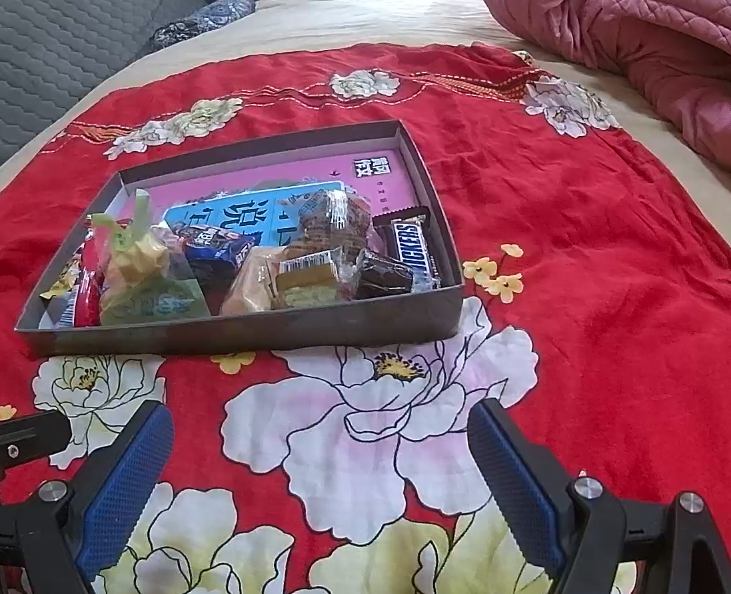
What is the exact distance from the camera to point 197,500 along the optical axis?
0.550ft

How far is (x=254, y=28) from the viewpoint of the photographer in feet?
3.03

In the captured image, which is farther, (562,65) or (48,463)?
(562,65)

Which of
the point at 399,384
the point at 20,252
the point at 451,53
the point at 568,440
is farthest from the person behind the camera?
the point at 451,53

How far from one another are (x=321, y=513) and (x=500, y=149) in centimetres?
34.5

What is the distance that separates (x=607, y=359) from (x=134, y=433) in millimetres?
227

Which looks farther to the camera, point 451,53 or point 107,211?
point 451,53

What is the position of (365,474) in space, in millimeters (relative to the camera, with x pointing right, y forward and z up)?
(1, 175, -81)

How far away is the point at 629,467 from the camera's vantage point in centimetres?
16.0

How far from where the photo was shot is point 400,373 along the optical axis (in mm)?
215

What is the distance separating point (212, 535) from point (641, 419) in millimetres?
224

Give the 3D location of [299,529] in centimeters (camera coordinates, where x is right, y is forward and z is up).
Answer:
(-2.7, 15.6, -10.1)

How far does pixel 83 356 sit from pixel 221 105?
426 mm

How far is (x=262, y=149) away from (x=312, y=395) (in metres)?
0.26

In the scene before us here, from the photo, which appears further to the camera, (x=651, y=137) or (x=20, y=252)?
(x=651, y=137)

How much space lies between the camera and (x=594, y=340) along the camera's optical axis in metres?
0.21

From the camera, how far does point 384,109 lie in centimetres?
43.5

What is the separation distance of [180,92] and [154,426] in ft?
2.14

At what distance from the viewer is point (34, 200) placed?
0.39 meters

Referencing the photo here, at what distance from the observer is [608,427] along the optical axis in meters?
0.18

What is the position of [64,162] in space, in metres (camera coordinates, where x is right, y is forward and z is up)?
(-0.436, 0.457, 0.200)

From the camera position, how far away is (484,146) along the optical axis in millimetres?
366

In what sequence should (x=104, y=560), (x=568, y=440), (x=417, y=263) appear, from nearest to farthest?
(x=104, y=560) → (x=568, y=440) → (x=417, y=263)
